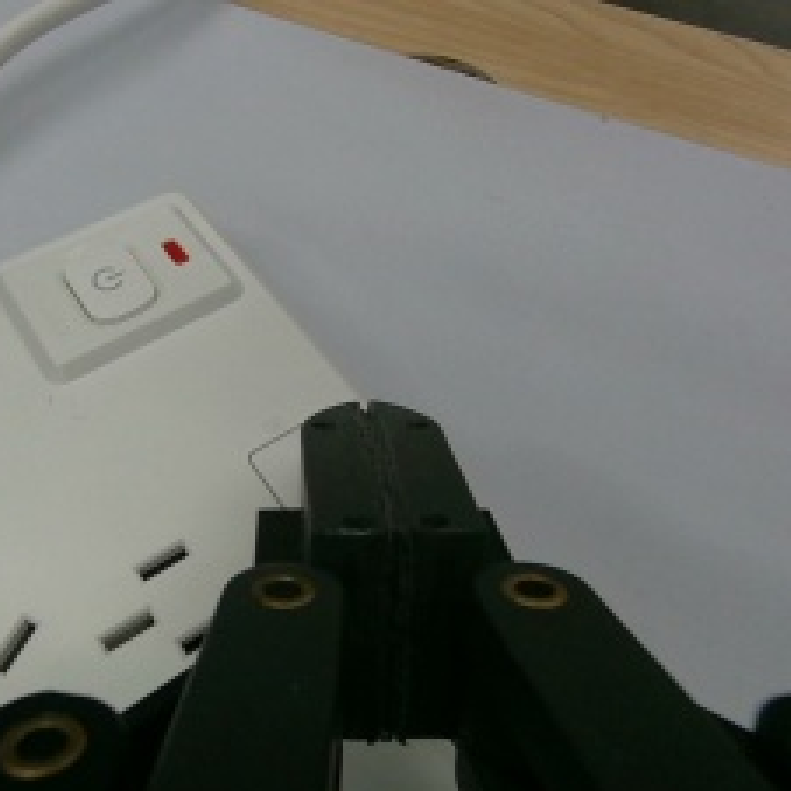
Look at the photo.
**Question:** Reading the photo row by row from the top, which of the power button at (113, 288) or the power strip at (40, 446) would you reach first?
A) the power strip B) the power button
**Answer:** B

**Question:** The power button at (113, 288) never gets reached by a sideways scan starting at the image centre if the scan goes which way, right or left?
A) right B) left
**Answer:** A

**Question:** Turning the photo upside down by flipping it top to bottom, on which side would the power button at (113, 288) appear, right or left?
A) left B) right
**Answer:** A

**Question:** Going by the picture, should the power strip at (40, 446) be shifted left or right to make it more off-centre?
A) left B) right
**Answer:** A

